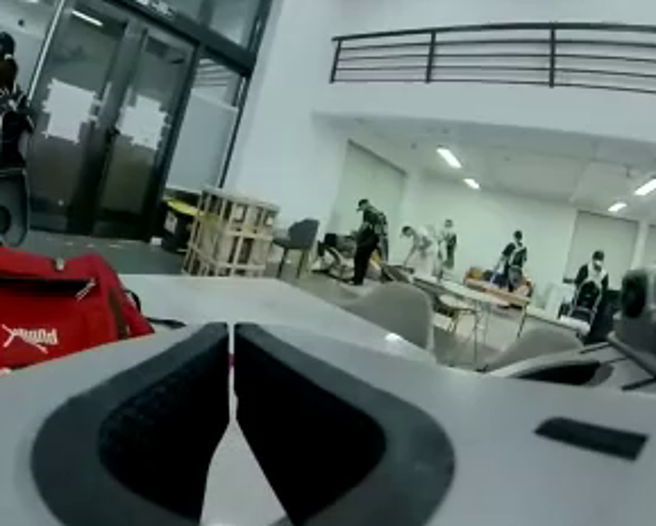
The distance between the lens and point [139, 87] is 112.5 inches.
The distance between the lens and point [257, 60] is 153.4 inches.
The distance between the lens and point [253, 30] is 150.5 inches.
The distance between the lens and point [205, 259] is 115.8 inches.
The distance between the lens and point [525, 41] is 138.8 inches.
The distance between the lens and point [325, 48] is 180.5 inches.
